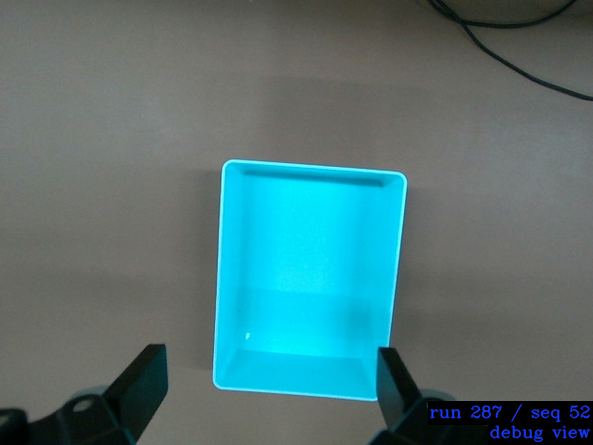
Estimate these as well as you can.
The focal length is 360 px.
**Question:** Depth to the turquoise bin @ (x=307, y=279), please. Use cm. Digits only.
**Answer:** 58.7

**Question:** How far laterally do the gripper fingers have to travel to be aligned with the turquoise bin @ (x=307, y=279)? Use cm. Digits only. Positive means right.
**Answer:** +3.0

